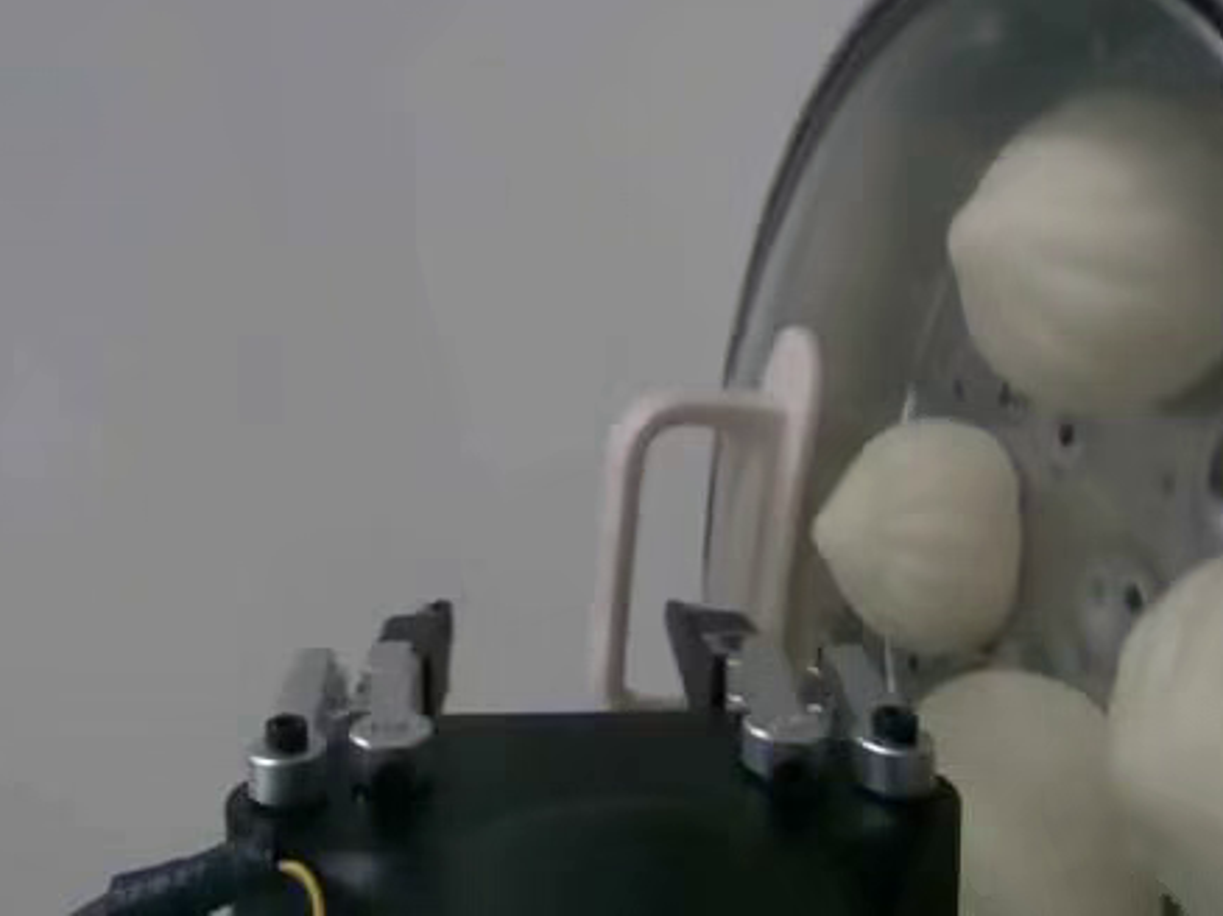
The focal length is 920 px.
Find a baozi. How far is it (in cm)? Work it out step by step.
Location: (1115, 219)
Endpoints: (1111, 93), (1111, 411)
Span in the image = 411 - 93 = 318 px
Actual span ≈ 7.6 cm
Distance from the camera = focal length · actual span / span in the image = 920 · 7.6 / 318 = 22.0 cm
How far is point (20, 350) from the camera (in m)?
0.545
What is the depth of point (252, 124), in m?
0.543
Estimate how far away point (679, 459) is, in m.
0.560
